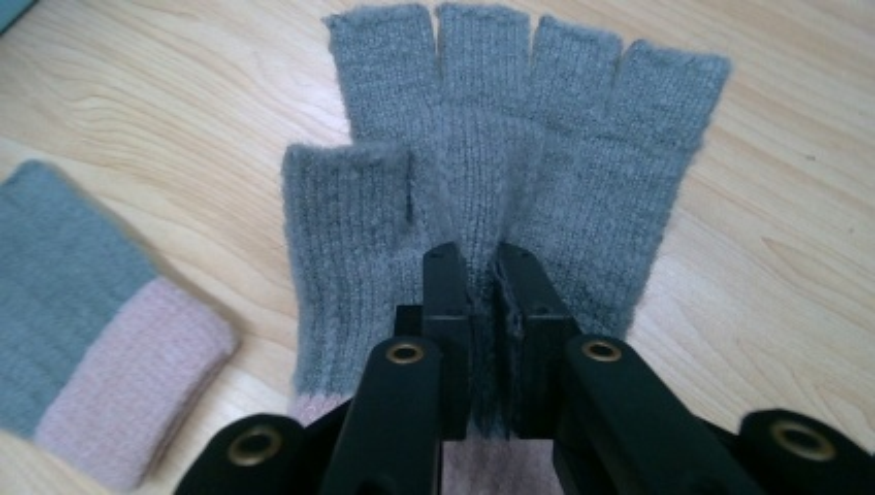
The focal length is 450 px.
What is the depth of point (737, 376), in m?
0.213
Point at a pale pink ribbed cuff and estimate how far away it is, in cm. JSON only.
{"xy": [161, 347], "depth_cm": 19.6}
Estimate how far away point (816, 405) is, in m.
0.211
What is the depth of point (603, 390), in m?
0.059
